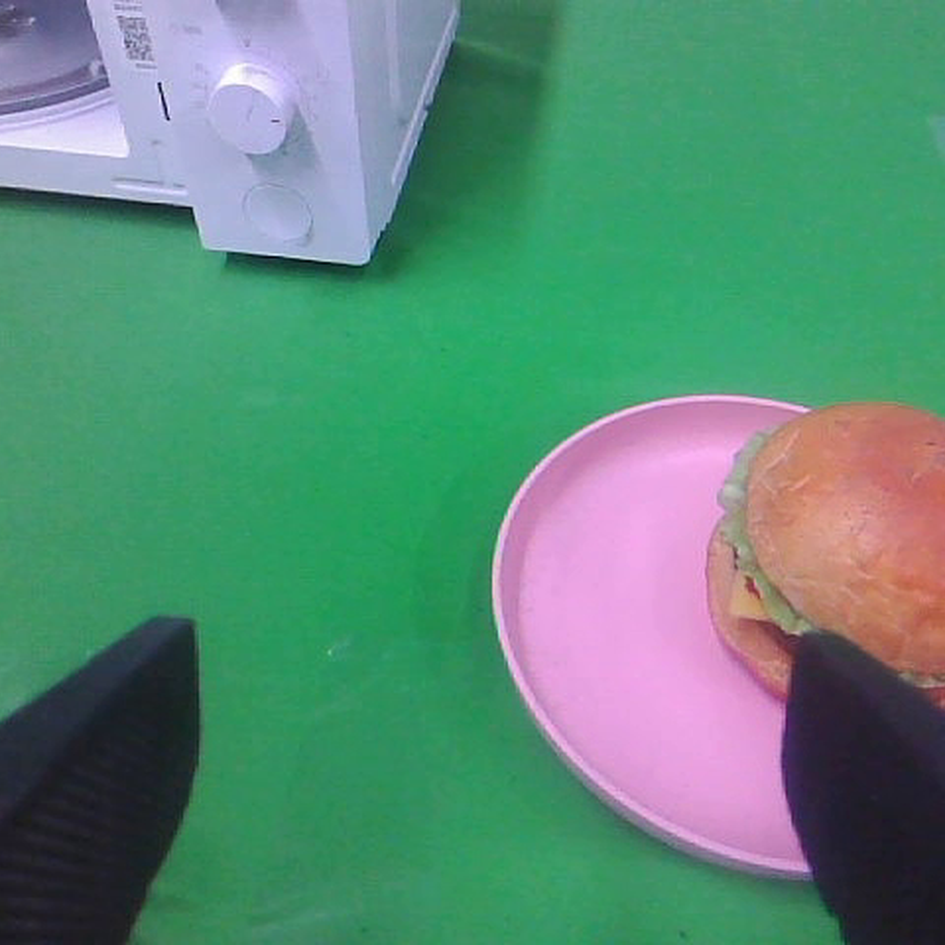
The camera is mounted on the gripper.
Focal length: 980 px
remaining TCP advance to the round pink plate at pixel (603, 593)? Answer in cm. A rough figure will do.
Answer:
25
Looking at the image, how far left or right of the fingertips is the burger? Answer in cm. A rough figure will do. Use signs: + is right.
Answer:
12
Please report the left/right offset of the round pink plate from the gripper. Answer in cm. A rough figure will do. Use signs: + is right.
Answer:
5
